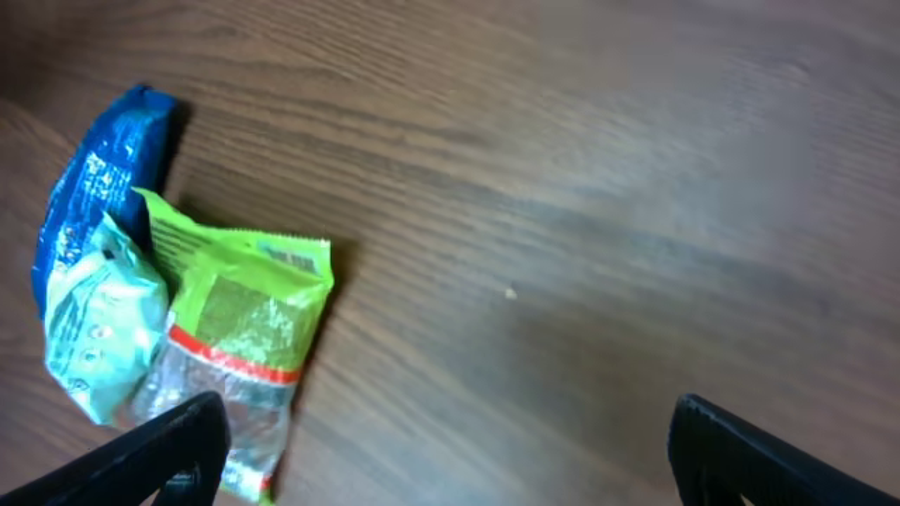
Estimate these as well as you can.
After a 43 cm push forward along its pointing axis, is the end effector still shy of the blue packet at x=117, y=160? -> No
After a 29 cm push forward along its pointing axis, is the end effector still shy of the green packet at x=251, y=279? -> No
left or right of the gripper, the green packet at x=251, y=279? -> Left for the green packet at x=251, y=279.
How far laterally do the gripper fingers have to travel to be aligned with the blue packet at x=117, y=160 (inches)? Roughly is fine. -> Should be 8 in left.
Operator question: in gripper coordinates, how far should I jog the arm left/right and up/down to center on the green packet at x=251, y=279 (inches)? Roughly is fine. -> Shift 4 in left and 2 in down.
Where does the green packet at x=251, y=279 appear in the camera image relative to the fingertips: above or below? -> In the camera image, the green packet at x=251, y=279 is above the fingertips.
